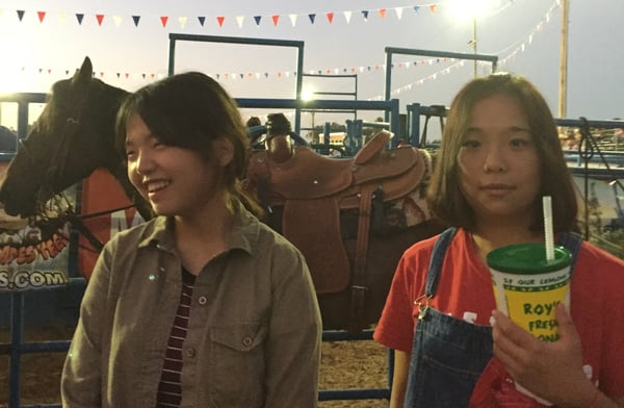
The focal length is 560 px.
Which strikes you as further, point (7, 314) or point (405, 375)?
point (7, 314)

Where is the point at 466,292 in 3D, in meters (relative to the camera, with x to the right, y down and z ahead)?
(0.30, 0.17, 1.07)

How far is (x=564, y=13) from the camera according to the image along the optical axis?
14531mm

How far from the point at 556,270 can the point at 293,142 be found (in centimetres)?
241

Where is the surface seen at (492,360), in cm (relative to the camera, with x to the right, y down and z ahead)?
(33, 28, 102)

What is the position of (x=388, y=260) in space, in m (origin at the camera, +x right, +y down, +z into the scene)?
(0.36, 0.26, 2.61)

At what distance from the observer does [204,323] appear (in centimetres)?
114

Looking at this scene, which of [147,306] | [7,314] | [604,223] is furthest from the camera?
[7,314]

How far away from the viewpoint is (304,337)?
1144mm

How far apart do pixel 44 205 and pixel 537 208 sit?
2.15 metres

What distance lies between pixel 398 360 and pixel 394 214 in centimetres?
144

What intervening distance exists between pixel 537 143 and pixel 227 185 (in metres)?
0.67

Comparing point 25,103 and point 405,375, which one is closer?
point 405,375

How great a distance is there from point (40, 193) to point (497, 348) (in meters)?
2.20

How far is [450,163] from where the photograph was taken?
1.13 m

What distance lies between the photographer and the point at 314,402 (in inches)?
46.6

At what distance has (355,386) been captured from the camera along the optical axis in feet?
13.9

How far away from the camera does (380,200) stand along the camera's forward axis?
2.60 meters

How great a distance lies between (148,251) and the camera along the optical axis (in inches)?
48.1

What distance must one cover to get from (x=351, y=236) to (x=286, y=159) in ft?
1.54

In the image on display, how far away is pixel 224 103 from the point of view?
124 cm

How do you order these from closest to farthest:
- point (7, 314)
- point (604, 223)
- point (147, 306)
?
1. point (147, 306)
2. point (604, 223)
3. point (7, 314)

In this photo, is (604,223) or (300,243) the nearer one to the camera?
(300,243)
